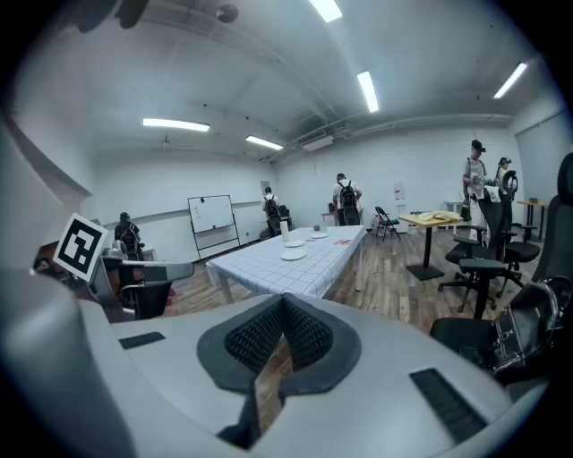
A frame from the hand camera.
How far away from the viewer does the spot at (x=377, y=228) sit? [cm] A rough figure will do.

336 centimeters

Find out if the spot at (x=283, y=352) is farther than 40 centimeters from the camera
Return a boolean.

true

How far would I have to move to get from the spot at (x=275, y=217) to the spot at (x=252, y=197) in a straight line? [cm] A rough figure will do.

171 centimeters

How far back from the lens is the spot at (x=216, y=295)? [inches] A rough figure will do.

69 inches

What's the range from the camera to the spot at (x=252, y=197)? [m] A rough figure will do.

4.70 meters

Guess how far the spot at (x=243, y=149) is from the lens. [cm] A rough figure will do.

401 centimeters

